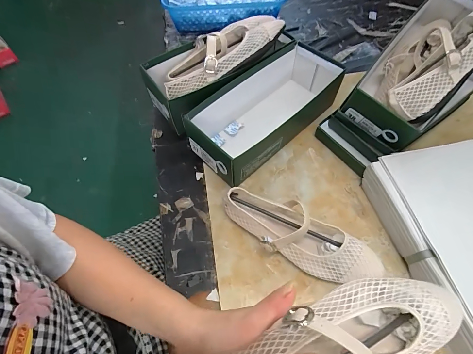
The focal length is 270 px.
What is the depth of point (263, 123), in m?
0.461
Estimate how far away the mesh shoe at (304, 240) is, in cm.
40.1
